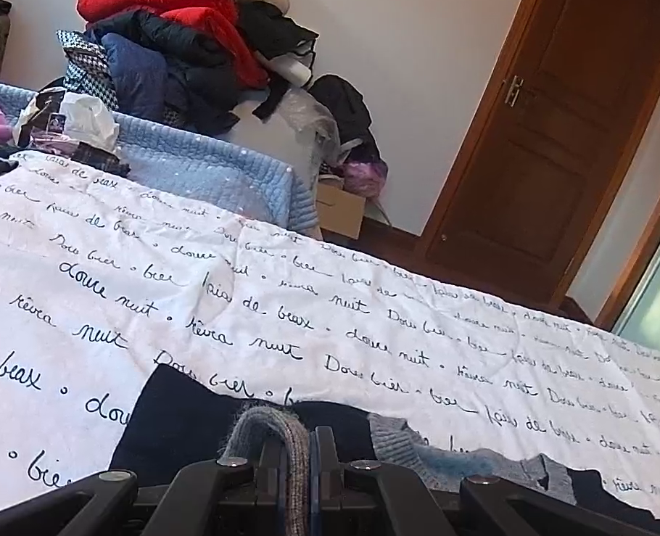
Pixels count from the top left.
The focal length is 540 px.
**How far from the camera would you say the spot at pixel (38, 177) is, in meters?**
0.587 metres

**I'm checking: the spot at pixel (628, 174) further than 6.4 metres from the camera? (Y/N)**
N

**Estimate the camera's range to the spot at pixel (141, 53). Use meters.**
1.547 metres

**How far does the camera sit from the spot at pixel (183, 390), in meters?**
0.328 metres

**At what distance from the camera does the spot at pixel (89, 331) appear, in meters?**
0.382 metres

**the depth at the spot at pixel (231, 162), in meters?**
0.992 metres

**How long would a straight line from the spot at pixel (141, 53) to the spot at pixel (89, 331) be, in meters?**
1.436 metres

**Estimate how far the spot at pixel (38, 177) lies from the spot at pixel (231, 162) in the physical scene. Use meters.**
0.447 metres

